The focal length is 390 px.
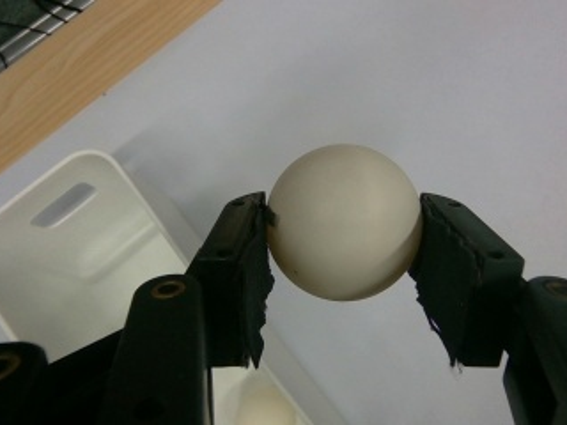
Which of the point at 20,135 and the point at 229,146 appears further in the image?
the point at 20,135

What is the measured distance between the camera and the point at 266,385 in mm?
278

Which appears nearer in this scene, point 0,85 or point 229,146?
point 229,146

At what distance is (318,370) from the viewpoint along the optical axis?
276 millimetres

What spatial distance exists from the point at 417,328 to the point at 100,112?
1.002 feet

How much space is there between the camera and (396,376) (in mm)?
270

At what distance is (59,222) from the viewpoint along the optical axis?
10.25 inches

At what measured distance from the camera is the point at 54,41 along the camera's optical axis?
372 millimetres

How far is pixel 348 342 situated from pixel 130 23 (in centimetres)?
34.2

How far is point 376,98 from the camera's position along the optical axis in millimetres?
305

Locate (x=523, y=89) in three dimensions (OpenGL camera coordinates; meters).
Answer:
(0.192, 0.098, -0.294)

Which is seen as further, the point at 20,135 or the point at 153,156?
the point at 20,135

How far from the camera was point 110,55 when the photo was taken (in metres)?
0.362

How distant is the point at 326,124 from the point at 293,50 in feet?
0.234

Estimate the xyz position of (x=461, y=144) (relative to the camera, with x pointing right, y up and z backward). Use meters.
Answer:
(0.139, 0.053, -0.292)

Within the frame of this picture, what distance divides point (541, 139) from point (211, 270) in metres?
0.308

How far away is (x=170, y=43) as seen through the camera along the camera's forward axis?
333 millimetres

